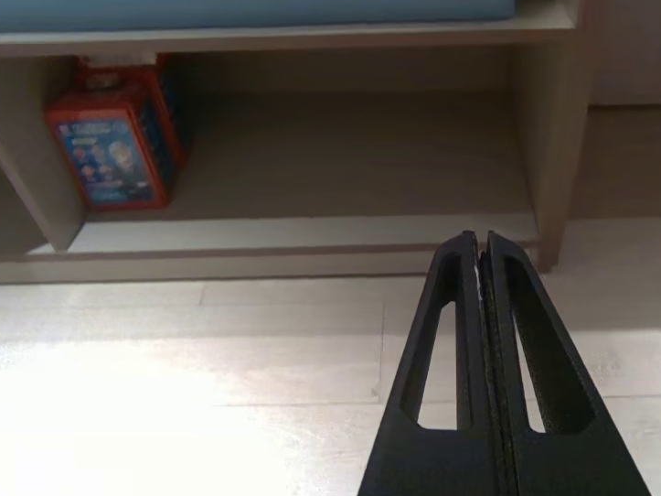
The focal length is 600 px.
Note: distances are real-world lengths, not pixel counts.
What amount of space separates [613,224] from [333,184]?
0.518 meters

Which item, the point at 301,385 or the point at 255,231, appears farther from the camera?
the point at 255,231

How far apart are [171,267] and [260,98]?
46.9 centimetres

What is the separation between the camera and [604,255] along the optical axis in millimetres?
984

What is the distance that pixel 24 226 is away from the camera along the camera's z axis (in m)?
1.112

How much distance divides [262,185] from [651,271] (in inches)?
27.61

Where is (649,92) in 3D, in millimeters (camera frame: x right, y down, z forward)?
(721, -355, 1270)

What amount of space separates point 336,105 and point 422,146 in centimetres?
23.3

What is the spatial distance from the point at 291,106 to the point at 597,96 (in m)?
0.678

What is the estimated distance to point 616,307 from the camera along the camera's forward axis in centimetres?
90.3

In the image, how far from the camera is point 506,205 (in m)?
0.997

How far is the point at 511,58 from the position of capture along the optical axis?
3.901ft

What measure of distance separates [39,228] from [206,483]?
563 millimetres

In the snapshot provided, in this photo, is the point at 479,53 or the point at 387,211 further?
the point at 479,53

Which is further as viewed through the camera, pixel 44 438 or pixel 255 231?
pixel 255 231

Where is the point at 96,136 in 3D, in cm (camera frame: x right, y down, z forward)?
(-36.0, -17.3, 101.5)

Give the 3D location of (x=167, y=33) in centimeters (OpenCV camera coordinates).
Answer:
(-19.5, -26.3, 78.8)

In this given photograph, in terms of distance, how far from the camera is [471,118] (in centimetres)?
119.2

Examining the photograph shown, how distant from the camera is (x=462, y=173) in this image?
107.3cm

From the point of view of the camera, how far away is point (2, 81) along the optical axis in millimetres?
919

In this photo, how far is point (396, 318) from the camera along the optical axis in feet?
3.108

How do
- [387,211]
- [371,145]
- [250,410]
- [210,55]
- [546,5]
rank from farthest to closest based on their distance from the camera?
1. [210,55]
2. [371,145]
3. [387,211]
4. [250,410]
5. [546,5]

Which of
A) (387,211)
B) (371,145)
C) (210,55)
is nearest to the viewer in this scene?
(387,211)
